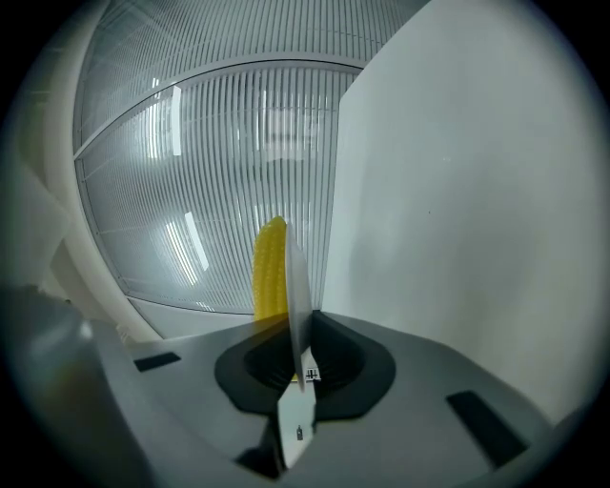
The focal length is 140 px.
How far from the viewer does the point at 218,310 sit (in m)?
0.69

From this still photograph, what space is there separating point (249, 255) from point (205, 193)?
0.28 meters

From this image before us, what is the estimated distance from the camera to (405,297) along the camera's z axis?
0.451 ft

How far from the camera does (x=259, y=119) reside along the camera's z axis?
335 mm

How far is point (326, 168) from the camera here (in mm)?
420

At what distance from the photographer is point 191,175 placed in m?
0.39

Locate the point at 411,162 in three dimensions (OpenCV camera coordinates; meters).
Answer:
(0.114, -0.087, 0.126)

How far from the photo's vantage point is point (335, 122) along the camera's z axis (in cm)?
35.4

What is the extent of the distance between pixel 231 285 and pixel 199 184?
453 mm

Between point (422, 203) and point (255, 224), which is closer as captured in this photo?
point (422, 203)

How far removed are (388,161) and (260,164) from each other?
366 mm

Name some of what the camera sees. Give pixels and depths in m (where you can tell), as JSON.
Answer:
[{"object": "corn", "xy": [269, 267], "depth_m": 0.114}, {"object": "plate", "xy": [298, 287]}]

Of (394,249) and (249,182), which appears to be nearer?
(394,249)

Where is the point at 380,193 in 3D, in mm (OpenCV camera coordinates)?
(110, -72, 195)

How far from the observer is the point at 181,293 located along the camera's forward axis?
2.050 feet

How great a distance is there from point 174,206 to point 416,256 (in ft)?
2.28

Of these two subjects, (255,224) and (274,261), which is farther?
(255,224)

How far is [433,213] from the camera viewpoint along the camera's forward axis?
107 millimetres
